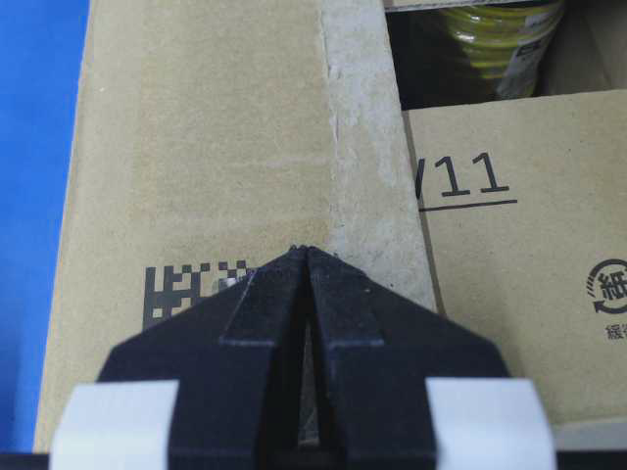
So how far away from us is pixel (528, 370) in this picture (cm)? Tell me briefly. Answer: About 16.5 centimeters from the camera.
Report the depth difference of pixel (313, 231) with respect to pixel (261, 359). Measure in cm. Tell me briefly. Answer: Around 8.4 centimeters deeper.
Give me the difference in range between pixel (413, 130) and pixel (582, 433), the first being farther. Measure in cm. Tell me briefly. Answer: The gap is 3.5 centimeters.
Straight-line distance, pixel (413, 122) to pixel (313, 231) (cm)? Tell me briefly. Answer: 5.2 centimeters
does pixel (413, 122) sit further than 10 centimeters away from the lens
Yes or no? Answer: Yes.
